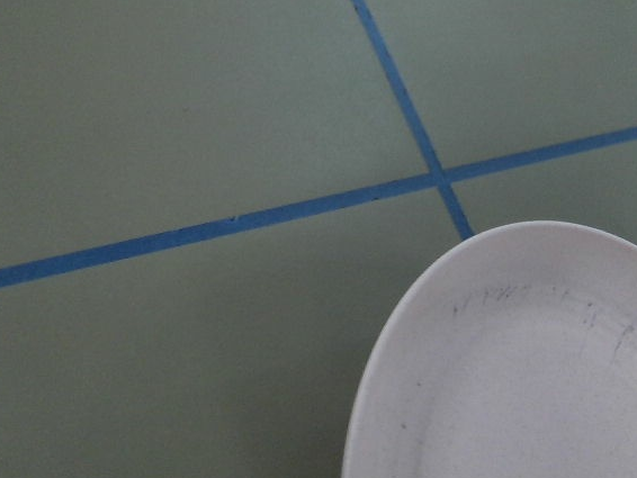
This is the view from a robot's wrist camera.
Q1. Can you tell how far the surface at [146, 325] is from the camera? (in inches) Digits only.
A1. 10.2

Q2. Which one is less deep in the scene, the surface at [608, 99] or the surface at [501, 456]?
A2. surface at [501, 456]

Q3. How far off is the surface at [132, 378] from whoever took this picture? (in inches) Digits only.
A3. 9.8

